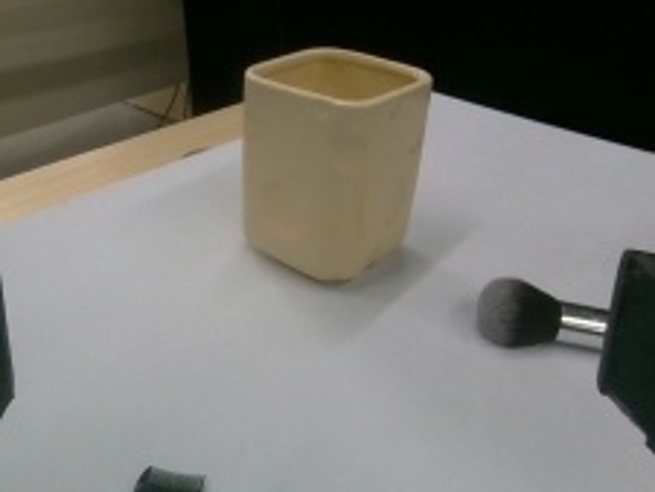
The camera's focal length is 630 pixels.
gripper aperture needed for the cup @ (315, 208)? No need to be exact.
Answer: approx. 0.10 m
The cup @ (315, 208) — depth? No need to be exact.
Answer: approx. 0.33 m
